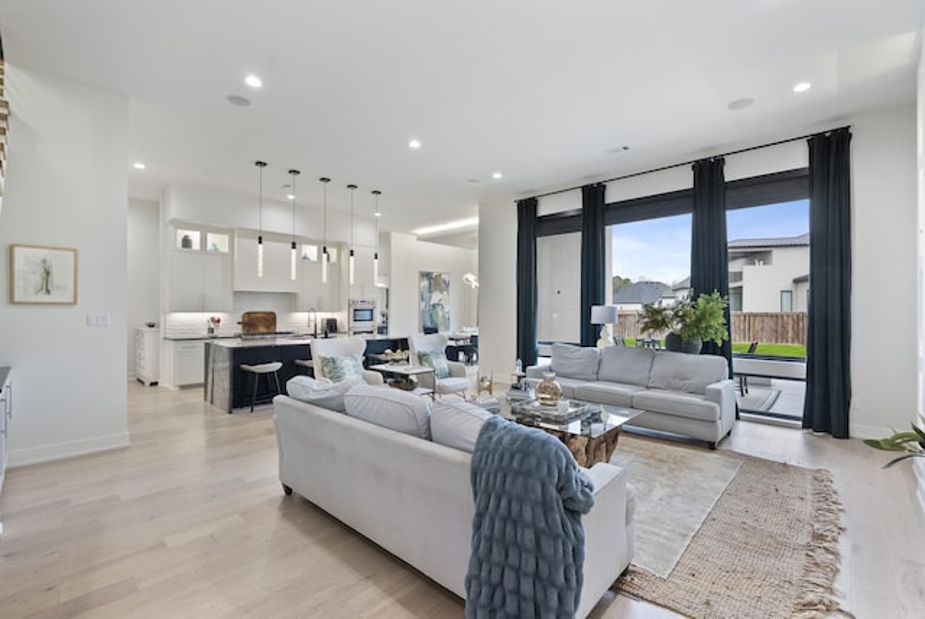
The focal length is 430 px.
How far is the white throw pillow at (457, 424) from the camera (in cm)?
195.0
